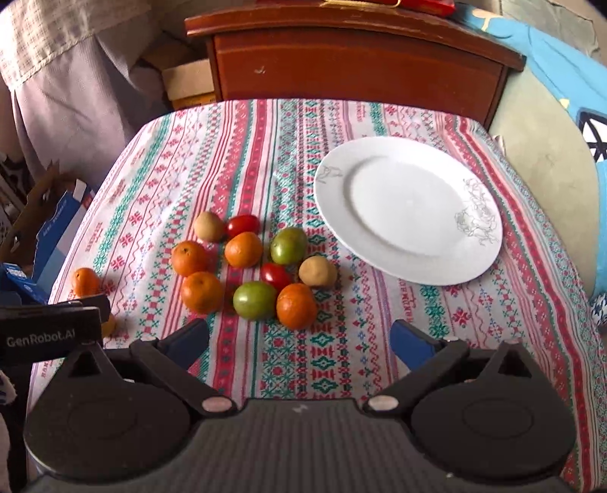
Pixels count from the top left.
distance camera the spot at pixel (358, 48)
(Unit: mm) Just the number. 298
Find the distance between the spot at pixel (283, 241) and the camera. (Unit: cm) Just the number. 22.3
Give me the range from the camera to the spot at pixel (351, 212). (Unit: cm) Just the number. 25.7
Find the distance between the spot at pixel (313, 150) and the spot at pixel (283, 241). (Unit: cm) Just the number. 14.9
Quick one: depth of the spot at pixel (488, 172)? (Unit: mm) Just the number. 309
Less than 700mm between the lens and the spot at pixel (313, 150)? Yep
